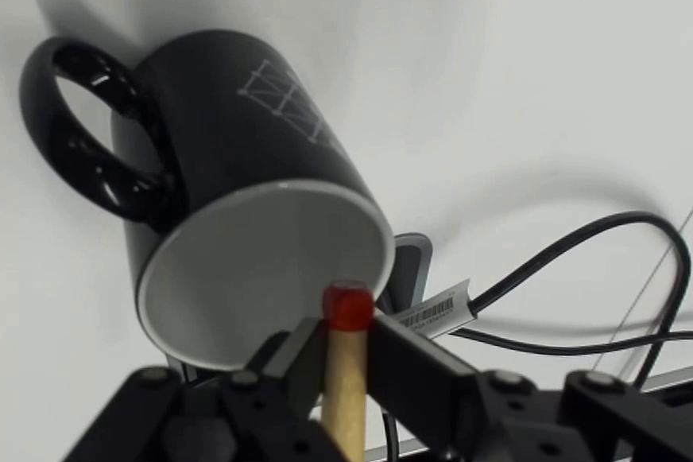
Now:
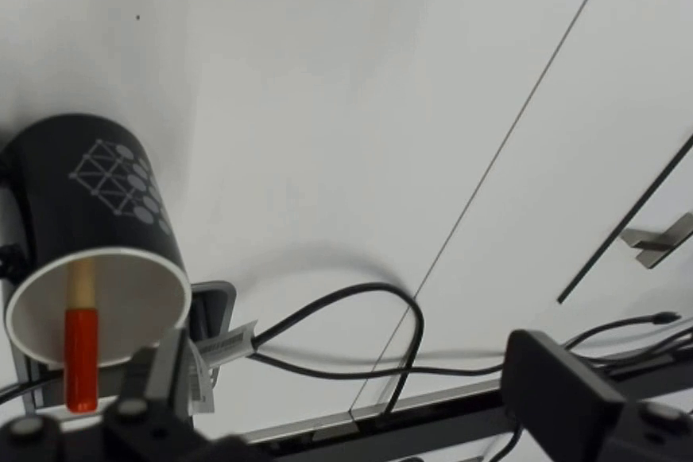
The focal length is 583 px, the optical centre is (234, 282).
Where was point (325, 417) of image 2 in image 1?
hidden
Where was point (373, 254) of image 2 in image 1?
[619, 175]
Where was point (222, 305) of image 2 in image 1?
[415, 267]
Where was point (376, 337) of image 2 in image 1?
[621, 294]
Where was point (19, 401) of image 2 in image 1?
hidden
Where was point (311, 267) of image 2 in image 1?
[533, 202]
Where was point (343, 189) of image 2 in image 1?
[584, 77]
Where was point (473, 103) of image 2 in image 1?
out of view
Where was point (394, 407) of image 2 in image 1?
[643, 387]
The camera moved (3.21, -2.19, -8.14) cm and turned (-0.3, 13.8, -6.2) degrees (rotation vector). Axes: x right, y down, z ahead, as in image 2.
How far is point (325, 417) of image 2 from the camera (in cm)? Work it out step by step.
Match in image 1: hidden, so can't triangulate
Estimated depth ~ 66.1 cm
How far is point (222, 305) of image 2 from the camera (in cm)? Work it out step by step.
Match in image 1: (415, 267)
Lens distortion: small
Without the rotation = (415, 267) rotated by (0.3, -13.8, 6.2) degrees = (270, 276)
Disparity in x = 270 - 222 = 48 px
Pixels from centre = 270 - 234 = 36 px
Depth = (focal length * move right - pixels from centre * move ahead) / disparity = (583 * 3.21 - 36 * (-8.14)) / 48 = (1871.43 - (-293.04)) / 48 = 2164.47 / 48 = 45.1 cm
